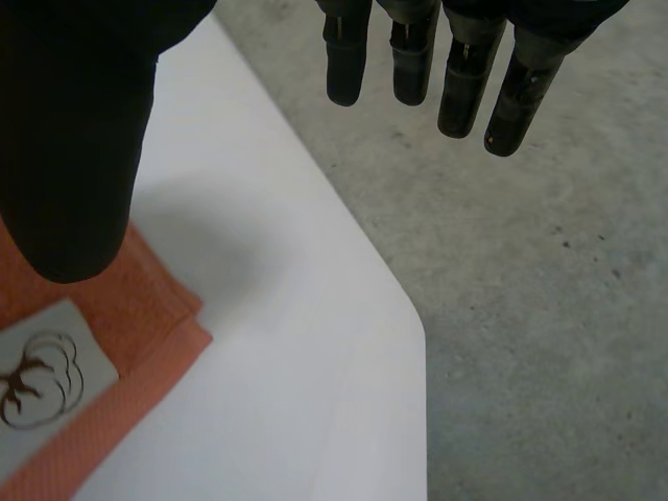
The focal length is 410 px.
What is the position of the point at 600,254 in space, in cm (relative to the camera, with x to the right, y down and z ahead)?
(33.6, 0.9, 50.6)

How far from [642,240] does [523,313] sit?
0.164 metres

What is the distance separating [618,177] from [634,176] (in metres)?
0.016

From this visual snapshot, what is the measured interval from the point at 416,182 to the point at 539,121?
0.503ft

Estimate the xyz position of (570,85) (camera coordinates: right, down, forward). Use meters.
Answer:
(0.265, -0.179, 0.450)

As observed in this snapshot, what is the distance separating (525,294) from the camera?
21.45 inches

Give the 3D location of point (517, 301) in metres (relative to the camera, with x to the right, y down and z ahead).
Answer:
(0.251, 0.073, 0.550)

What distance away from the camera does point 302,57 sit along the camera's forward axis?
497 mm

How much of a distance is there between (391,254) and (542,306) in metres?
0.211

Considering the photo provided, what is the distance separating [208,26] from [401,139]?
10.22 inches

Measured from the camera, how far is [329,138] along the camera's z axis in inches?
20.68

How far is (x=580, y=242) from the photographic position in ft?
1.662

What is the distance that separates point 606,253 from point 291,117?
1.405ft

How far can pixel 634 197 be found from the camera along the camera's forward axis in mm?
476

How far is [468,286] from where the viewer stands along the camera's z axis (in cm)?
55.8

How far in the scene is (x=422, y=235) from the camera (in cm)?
54.6

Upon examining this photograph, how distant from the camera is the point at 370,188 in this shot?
538 millimetres

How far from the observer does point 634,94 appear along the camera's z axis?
1.445ft
